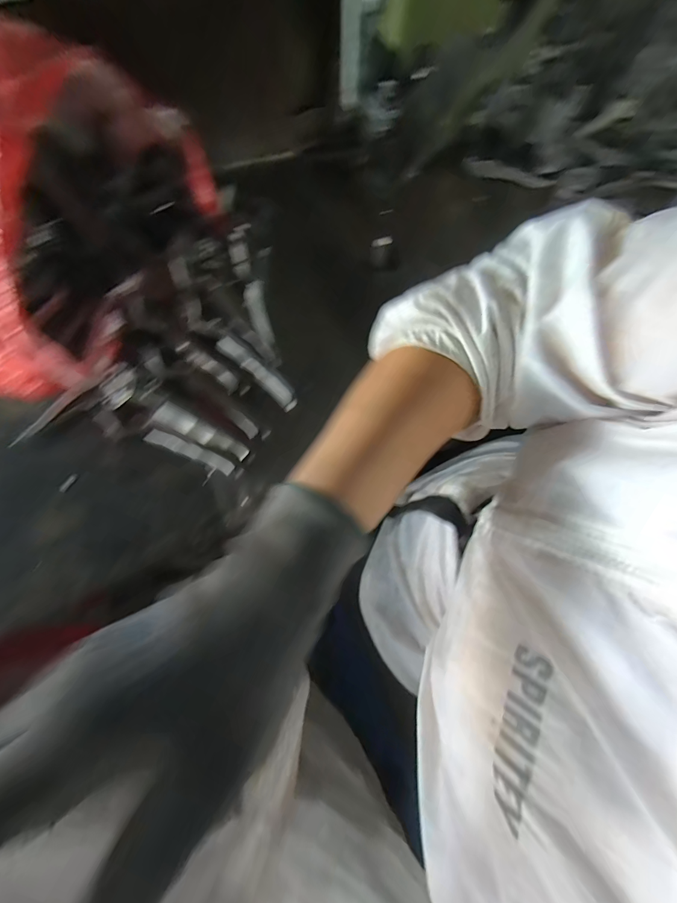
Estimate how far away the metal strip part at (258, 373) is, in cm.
42.3
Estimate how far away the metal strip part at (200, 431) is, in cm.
40.2
